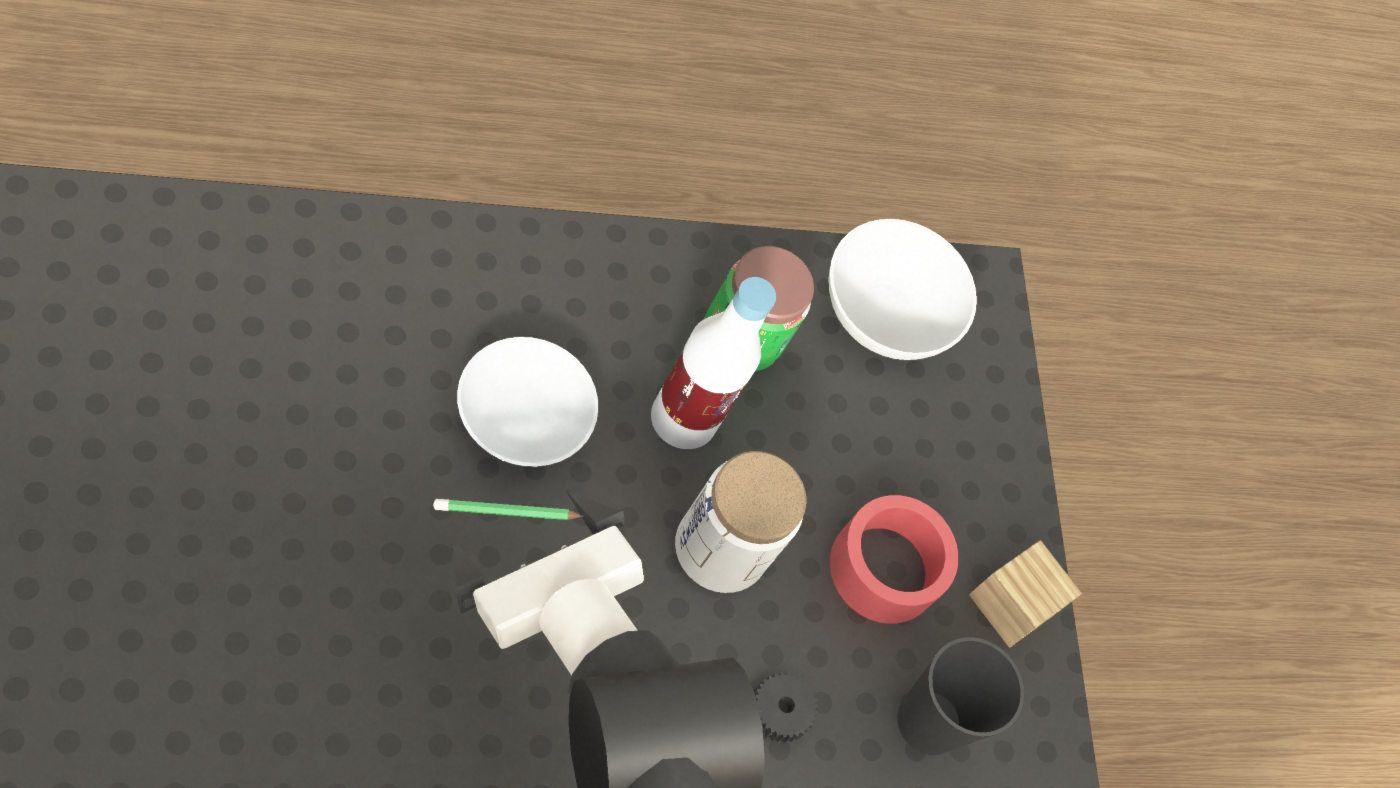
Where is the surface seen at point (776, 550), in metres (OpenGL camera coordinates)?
(0.061, -0.125, -1.501)

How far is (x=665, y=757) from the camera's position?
122.6 centimetres

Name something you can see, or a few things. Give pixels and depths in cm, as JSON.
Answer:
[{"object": "bowl", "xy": [901, 289], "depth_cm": 175.4}, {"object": "cube", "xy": [1025, 593], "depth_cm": 158.9}]

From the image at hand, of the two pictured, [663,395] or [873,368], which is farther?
[873,368]

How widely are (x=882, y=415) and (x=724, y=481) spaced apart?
0.856 feet

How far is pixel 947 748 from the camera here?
153.1 centimetres

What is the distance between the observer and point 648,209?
97.68 inches

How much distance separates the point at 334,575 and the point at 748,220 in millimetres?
1138

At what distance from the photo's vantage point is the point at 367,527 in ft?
5.007

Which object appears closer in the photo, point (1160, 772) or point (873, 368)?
point (873, 368)

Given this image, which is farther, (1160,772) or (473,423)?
(1160,772)

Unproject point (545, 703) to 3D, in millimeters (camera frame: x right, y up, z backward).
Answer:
(-124, -248, -1501)

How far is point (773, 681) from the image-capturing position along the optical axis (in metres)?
1.539

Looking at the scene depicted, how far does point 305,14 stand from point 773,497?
128.3 cm

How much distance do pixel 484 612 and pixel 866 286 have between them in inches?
22.04

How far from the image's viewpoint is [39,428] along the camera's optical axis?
1.492 metres

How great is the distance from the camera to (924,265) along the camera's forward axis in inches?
68.97

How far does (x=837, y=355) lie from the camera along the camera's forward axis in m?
1.710
